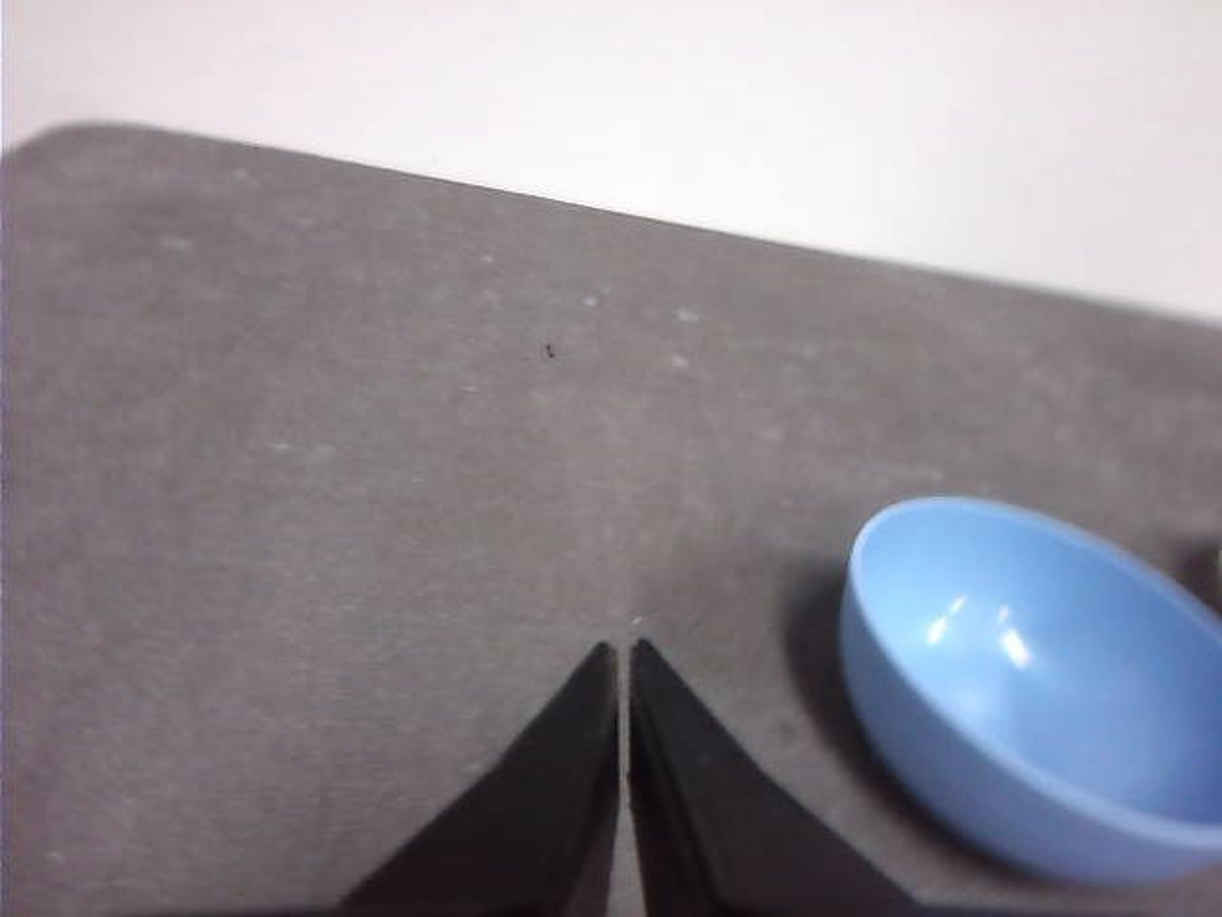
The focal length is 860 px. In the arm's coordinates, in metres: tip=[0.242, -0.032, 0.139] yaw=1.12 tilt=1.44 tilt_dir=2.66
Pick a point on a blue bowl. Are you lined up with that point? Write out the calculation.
Blue bowl: pixel (1041, 684)
Where the gripper would land if lowered vertically: below the picture
Gap right in the picture ~ 0.174 m
Gap up in the picture ~ 0.142 m
Picture right, in the arm's axes = (cos(yaw), sin(yaw)) = (cos(1.12), sin(1.12)) = (0.436, 0.900)
Picture up, in the arm's axes = (-sin(yaw), cos(yaw)) = (-0.900, 0.436)
Move = gap right * picture right + gap up * picture up = 0.174 * (0.436, 0.900) + 0.142 * (-0.900, 0.436) = (-0.052, 0.219) m
Goal = tip + move = (0.242, -0.032) + (-0.052, 0.219) = (0.190, 0.187) m
Length of the move = sqrt((-0.052)**2 + 0.219**2) = 0.225 m
Lined up (within 0.02 m)? 0.225 >= 0.02, so no
